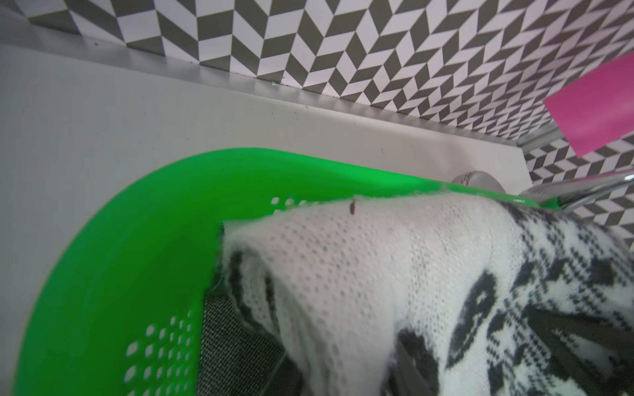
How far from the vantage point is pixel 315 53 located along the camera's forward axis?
0.220m

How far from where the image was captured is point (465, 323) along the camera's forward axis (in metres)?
0.125

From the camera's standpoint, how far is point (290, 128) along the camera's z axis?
0.804 feet

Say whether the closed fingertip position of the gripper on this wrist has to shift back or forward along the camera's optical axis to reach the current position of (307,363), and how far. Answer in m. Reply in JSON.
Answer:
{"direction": "back", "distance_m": 0.036}

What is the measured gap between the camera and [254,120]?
224 millimetres

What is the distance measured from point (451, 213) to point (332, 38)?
0.186 meters

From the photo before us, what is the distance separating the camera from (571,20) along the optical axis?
254mm

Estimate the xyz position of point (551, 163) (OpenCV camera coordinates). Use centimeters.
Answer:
(53.3, -8.5, 51.8)

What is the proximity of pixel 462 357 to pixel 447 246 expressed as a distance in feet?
0.265

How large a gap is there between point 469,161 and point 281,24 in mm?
401

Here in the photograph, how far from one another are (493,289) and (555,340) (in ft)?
0.313

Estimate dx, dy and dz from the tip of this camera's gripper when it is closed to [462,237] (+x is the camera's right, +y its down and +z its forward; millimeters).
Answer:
(69, -33, 16)

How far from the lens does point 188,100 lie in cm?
19.8

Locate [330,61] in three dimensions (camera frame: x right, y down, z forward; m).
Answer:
(0.007, -0.137, 0.231)

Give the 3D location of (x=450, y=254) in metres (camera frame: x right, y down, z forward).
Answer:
(0.058, 0.022, 0.101)

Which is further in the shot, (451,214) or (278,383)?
(451,214)

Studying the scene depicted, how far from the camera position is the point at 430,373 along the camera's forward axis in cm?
8.7

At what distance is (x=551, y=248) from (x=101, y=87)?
344mm

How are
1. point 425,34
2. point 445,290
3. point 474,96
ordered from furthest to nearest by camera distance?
point 474,96, point 425,34, point 445,290

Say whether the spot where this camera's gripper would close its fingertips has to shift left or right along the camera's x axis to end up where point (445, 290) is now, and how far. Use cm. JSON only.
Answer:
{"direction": "right", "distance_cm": 5.1}

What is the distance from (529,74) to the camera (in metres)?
0.327

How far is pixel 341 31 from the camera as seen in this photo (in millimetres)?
205

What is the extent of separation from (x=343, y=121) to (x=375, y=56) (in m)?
0.075

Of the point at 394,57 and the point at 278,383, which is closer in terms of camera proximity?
the point at 278,383

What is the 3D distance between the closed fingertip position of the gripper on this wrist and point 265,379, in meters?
0.103

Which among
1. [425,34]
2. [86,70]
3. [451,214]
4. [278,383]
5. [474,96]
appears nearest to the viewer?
[278,383]

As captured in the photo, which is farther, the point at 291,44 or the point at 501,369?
the point at 291,44
